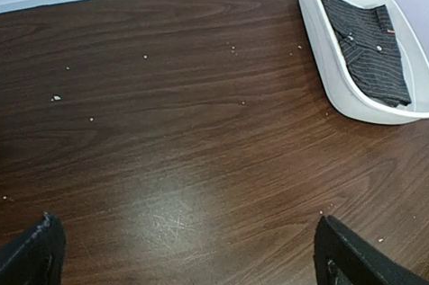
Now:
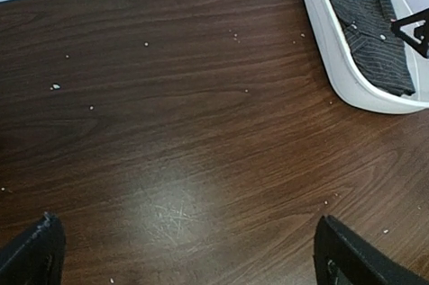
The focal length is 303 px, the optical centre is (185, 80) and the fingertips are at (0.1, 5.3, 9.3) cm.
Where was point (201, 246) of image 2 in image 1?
[198, 255]
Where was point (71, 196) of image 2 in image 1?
[71, 205]
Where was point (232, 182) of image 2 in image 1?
[228, 192]
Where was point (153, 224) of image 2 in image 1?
[151, 233]
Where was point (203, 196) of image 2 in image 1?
[200, 206]
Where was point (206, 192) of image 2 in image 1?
[203, 202]
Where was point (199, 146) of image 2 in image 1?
[196, 157]
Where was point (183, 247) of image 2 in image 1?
[181, 256]
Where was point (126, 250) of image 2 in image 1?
[125, 258]
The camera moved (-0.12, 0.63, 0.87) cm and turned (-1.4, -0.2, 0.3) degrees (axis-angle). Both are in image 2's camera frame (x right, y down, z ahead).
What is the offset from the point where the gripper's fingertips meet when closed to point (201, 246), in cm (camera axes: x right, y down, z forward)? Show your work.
Match in image 1: (198, 255)
Lens distortion: too large to triangulate
Estimated depth ≈ 29.5 cm
Right of the camera ≈ 1.7 cm
Down from the camera ≈ 18.1 cm
Offset = (right, down, depth) - fingertips = (1.7, 18.1, 29.5) - (0.1, 5.3, 9.3) = (1.6, 12.8, 20.2) cm
Between the fingers? no
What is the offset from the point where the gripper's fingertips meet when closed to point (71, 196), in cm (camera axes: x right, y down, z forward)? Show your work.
Match in image 1: (71, 205)
Lens distortion: too large to triangulate
Estimated depth ≈ 29.4 cm
Right of the camera ≈ -12.3 cm
Down from the camera ≈ 12.5 cm
Offset = (right, down, depth) - fingertips = (-12.3, 12.5, 29.4) - (0.1, 5.3, 9.3) = (-12.4, 7.2, 20.1) cm
Between the fingers? no
